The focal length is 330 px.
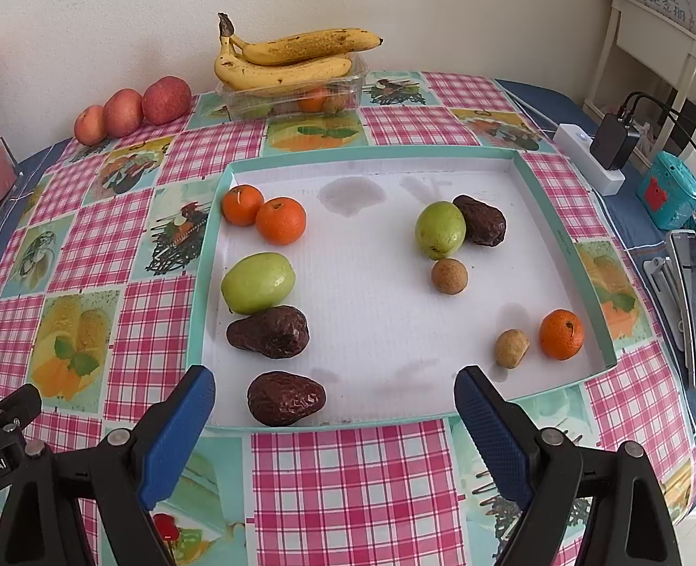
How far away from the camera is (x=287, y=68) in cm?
32.1

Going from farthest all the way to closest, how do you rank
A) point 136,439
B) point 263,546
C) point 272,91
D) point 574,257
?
point 272,91 → point 574,257 → point 263,546 → point 136,439

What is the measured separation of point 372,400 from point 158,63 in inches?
22.54

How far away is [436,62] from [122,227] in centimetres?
52.7

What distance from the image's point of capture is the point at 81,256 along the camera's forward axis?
0.869 ft

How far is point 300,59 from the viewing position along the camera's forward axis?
344 millimetres

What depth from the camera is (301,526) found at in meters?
0.15

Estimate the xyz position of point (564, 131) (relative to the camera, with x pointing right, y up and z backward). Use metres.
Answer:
(0.297, 0.204, -0.340)

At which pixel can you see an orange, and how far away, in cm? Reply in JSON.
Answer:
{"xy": [560, 334], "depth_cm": 18.9}

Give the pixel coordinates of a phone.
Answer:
(694, 308)

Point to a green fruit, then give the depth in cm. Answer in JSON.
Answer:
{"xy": [256, 283], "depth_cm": 20.3}

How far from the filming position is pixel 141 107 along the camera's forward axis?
37.9cm

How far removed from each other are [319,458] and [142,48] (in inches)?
23.79

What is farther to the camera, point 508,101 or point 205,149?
point 508,101

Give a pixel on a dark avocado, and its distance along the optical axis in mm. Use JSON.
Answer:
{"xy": [480, 220], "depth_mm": 235}

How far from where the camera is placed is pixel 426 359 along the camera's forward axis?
0.688ft

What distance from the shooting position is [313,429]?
0.16 meters

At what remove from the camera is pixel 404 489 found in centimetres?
16.6

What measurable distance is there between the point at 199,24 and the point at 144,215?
332 mm

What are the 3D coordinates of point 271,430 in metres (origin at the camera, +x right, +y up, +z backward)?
(-0.041, -0.080, -0.161)

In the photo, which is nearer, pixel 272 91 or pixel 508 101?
pixel 272 91
